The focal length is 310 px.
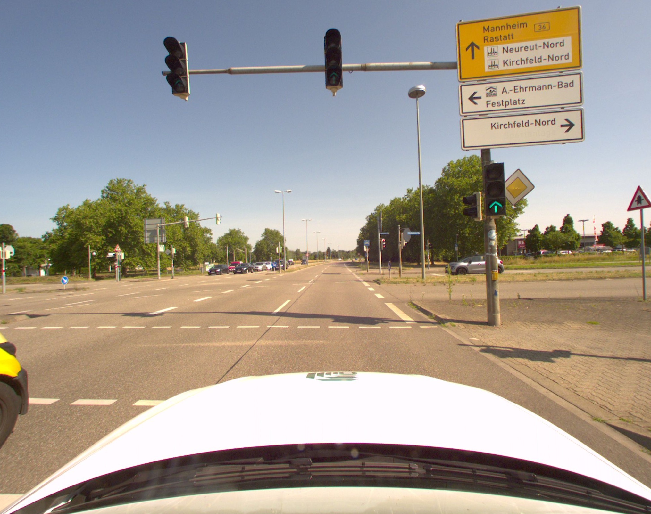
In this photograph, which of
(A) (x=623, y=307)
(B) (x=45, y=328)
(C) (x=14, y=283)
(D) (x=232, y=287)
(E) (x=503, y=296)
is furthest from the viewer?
(C) (x=14, y=283)

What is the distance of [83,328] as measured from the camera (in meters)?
7.56

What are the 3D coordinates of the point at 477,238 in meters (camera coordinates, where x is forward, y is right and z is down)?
(45.50, 22.40, -2.69)

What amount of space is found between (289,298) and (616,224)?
100971 mm

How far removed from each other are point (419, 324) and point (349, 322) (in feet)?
5.49

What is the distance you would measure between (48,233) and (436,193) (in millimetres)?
69996

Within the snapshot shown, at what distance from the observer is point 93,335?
673 cm

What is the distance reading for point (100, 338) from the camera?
6.46m

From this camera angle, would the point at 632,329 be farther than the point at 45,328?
No

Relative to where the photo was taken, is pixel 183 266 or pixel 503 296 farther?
pixel 183 266

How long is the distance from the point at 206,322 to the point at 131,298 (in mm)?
7433

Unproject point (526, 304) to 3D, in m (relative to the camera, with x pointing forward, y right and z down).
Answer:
(9.31, 6.05, 1.41)

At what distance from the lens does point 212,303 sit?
1161cm

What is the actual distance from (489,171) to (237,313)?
7.47m

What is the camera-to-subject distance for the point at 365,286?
17.3 metres

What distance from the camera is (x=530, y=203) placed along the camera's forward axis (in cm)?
4168

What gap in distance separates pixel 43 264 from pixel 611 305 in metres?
90.3

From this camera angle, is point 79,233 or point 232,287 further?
point 79,233

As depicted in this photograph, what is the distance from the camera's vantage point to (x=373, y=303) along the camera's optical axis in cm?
1073

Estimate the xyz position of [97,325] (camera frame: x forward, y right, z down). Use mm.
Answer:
(7849, -5714, 1693)

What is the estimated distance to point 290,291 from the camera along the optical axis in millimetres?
15290

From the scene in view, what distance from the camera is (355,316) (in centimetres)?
837

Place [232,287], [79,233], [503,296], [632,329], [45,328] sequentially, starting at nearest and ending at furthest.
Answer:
[632,329]
[45,328]
[503,296]
[232,287]
[79,233]
